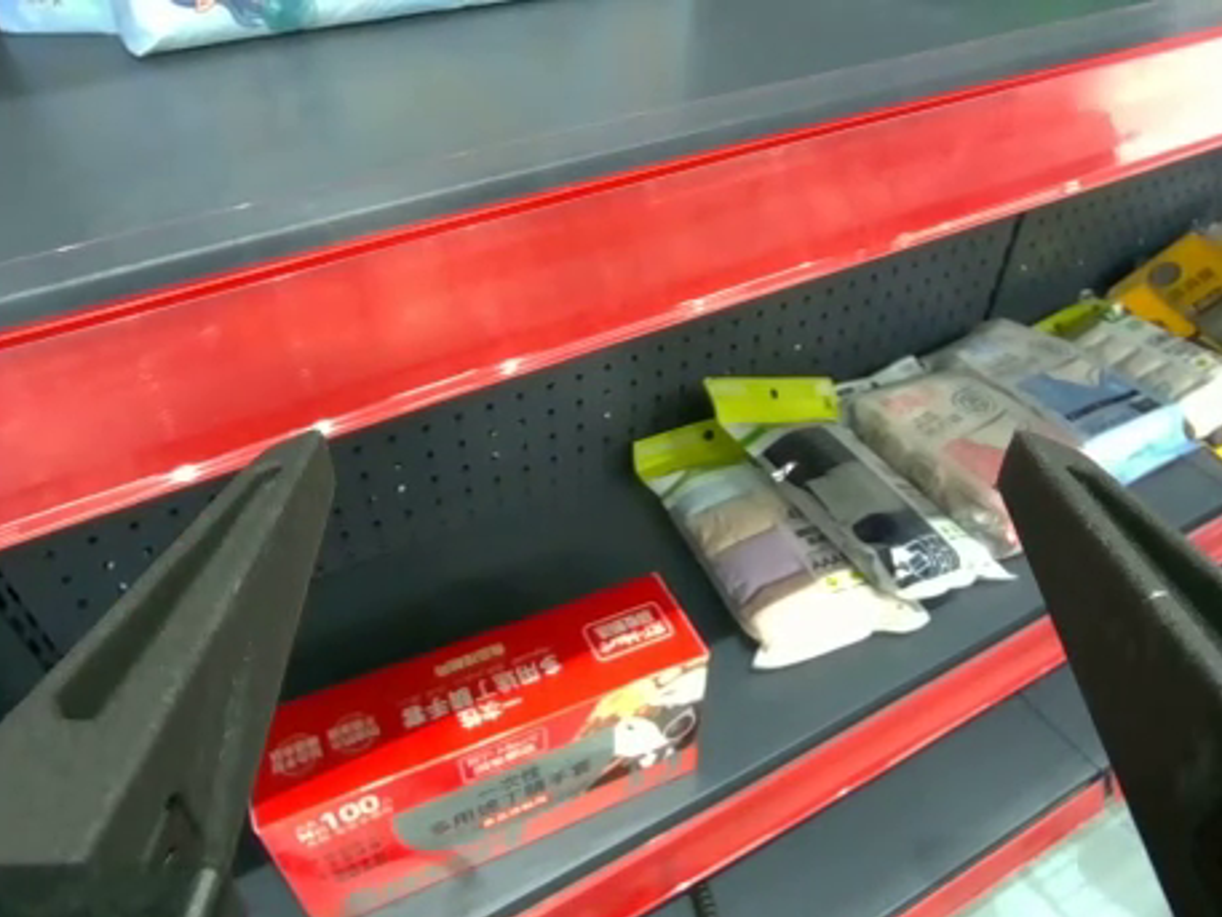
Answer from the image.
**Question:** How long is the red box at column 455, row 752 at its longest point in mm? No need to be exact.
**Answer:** About 241 millimeters.

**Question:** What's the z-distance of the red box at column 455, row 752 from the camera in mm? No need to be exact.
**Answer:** About 442 millimeters.

